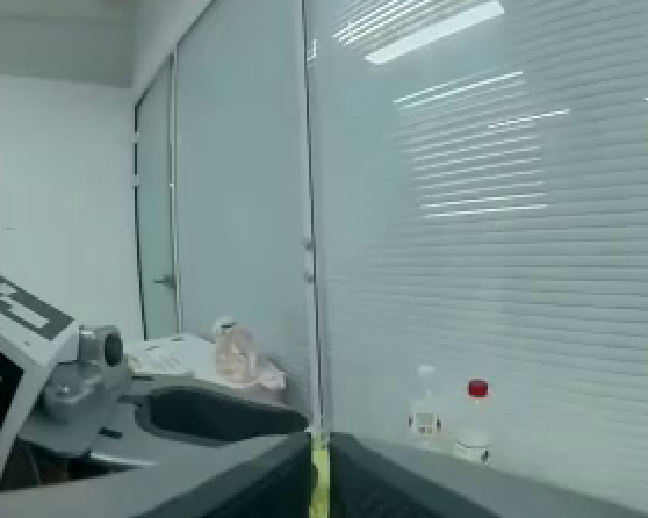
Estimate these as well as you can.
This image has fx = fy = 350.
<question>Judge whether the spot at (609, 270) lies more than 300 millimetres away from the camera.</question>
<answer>yes</answer>
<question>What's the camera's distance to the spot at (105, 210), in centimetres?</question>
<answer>242.3 centimetres</answer>
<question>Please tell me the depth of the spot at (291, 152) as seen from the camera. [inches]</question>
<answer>41.9 inches</answer>
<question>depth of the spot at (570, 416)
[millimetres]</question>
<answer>541 millimetres</answer>
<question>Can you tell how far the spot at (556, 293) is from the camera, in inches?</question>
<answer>22.2 inches</answer>
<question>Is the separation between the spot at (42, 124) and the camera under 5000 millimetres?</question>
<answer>yes</answer>
